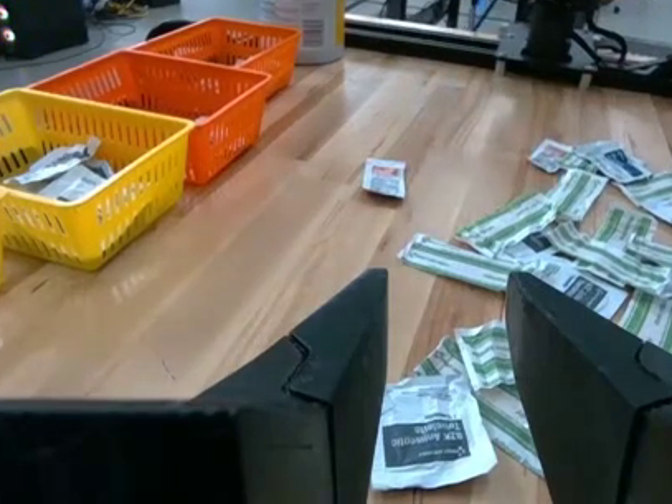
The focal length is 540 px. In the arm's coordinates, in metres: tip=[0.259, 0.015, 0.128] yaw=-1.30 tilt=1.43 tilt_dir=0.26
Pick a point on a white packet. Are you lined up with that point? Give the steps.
White packet: pixel (426, 430)
Spot straight below the gripper: below the image
Offset right in the image ≈ 0.013 m
Offset up in the image ≈ 0.076 m
Image right, in the arm's axes = (cos(yaw), sin(yaw)) = (cos(-1.30), sin(-1.30)) = (0.267, -0.964)
Image up, in the arm's axes = (-sin(yaw), cos(yaw)) = (0.964, 0.267)
Move = offset right * image right + offset up * image up = 0.013 * (0.267, -0.964) + 0.076 * (0.964, 0.267) = (0.077, 0.008) m
New position = tip + move = (0.259, 0.015) + (0.077, 0.008) = (0.336, 0.023) m
Distance to move = sqrt(0.077^2 + 0.008^2) = 0.077 m
Lined up (within 0.02 m)? 0.077 >= 0.02, so no
